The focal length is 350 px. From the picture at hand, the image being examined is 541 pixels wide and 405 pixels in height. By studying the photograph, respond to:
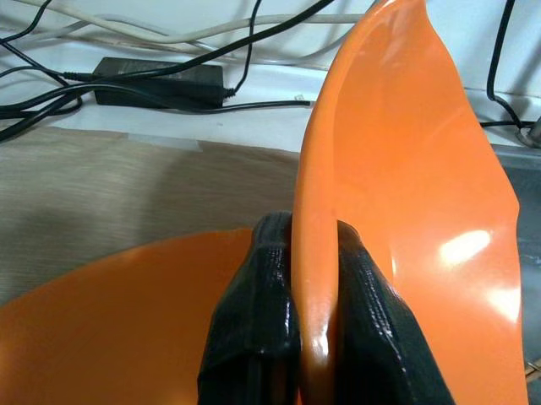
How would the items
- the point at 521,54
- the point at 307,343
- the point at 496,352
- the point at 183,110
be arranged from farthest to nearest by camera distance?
1. the point at 521,54
2. the point at 183,110
3. the point at 496,352
4. the point at 307,343

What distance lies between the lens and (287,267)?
64 mm

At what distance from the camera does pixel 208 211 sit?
0.229 meters

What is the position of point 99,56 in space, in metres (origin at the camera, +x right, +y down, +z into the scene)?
(-0.171, -0.145, 0.336)

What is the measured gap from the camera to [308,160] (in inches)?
2.91

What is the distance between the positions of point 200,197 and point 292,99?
0.176 m

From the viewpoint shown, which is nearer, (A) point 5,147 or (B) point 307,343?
(B) point 307,343

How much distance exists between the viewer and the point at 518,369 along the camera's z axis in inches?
6.60

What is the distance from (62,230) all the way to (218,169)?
0.112 metres

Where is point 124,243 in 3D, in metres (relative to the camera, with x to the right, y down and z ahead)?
(-0.086, 0.024, 0.199)

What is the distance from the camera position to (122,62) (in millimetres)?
319

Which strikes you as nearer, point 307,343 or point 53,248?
point 307,343

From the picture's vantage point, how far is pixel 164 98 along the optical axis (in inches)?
12.20

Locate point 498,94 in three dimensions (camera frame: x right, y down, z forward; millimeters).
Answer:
(285, -138, 432)

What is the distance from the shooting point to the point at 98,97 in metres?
0.298

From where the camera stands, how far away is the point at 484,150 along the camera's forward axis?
20.1cm

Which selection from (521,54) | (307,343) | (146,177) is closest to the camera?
(307,343)

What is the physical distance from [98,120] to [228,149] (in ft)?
0.369

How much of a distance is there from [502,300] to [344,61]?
0.172 meters

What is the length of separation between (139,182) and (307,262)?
19.9cm

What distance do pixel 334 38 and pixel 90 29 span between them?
0.819 feet

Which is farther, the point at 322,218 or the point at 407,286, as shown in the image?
the point at 407,286

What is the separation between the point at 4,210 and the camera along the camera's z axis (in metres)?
0.202
